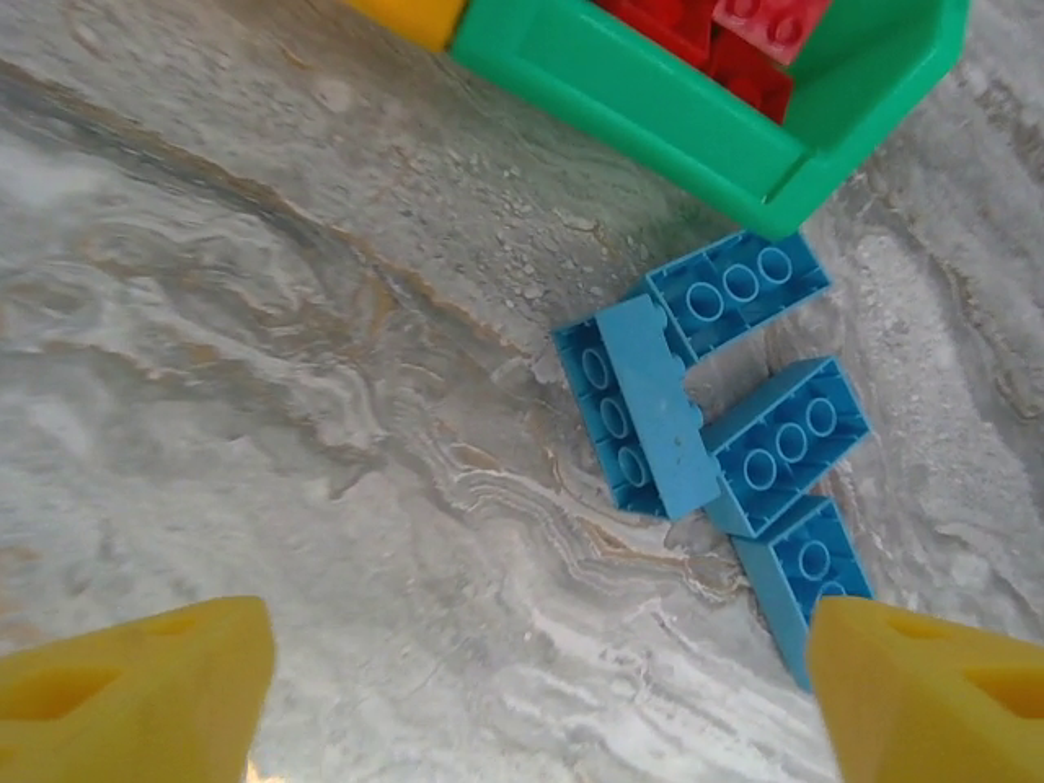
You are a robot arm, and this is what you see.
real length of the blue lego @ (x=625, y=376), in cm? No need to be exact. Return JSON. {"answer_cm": 6}
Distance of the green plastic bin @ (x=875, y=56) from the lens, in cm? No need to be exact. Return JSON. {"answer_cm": 19}
